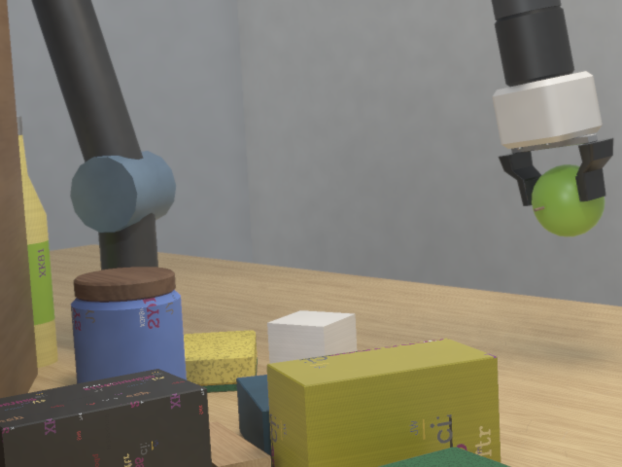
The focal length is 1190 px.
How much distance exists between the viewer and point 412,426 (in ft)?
2.341

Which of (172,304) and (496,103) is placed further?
(496,103)

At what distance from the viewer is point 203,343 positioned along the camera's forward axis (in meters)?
1.022

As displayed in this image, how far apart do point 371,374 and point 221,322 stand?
1.892 ft

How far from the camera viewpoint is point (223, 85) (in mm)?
4397

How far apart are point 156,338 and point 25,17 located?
324.6 centimetres

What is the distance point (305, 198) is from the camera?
4.199 metres

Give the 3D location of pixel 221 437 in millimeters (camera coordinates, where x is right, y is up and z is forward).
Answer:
(-58, -132, 769)

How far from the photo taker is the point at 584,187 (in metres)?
0.963

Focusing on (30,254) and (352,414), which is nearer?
(352,414)

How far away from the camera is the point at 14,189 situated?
1.003 meters

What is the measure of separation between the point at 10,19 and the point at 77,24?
292.5 cm

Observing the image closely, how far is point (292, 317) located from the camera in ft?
3.263

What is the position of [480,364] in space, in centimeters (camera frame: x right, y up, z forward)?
(10.4, -8.0, 72.7)

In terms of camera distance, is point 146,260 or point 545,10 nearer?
point 545,10

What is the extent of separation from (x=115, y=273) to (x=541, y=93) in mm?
370

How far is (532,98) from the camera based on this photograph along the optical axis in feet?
3.171
